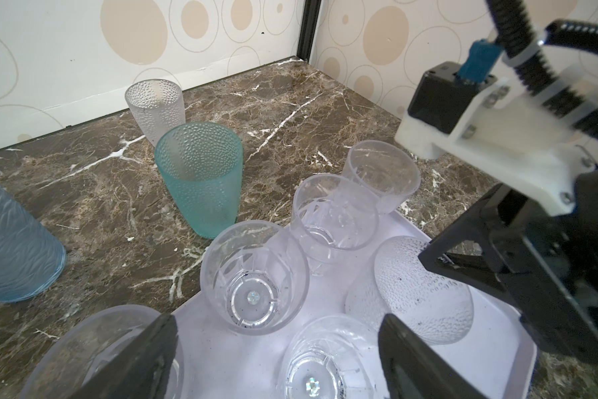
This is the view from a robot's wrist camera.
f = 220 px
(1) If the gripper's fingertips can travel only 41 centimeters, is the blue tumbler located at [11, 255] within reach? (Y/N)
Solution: Y
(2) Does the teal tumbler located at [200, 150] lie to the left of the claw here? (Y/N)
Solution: Y
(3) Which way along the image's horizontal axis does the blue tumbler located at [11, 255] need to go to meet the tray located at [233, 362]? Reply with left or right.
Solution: right
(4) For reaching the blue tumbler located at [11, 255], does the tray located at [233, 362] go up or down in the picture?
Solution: up
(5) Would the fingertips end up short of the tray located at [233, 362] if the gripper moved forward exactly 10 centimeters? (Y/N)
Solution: N
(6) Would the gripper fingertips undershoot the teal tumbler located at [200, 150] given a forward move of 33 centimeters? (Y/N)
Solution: N
